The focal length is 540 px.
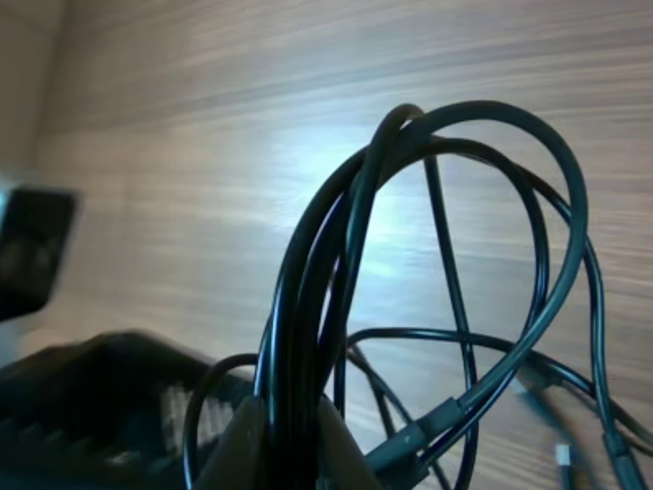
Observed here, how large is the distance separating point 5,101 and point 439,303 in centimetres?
68.9

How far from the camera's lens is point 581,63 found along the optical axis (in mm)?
384

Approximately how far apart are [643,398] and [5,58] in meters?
0.848

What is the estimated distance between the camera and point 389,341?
1.422 ft

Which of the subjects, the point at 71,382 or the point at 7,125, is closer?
the point at 71,382

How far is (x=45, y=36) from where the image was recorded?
0.774 m

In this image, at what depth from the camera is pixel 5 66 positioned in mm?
733

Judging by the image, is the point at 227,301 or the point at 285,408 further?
the point at 227,301

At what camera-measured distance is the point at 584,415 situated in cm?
35.5

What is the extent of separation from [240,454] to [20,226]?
11.7cm

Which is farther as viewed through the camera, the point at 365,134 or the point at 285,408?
the point at 365,134

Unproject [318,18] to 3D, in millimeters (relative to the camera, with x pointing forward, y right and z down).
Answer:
(517, -8, -222)

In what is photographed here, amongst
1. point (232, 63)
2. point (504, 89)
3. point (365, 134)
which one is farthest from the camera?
point (232, 63)

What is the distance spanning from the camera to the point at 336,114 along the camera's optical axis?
1.610 ft

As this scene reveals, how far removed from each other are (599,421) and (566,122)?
0.201 m

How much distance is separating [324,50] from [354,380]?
306mm

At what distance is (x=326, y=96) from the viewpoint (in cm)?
49.9

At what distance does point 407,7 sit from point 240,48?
19.4 cm

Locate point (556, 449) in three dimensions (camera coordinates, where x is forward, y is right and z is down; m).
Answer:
(0.361, 0.150, 0.134)

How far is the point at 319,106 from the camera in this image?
0.501 meters

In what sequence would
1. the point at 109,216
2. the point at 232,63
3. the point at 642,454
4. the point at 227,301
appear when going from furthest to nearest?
the point at 109,216
the point at 232,63
the point at 227,301
the point at 642,454

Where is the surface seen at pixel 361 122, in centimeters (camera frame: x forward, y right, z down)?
(47.5, 3.0, -10.9)

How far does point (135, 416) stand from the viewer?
190 mm
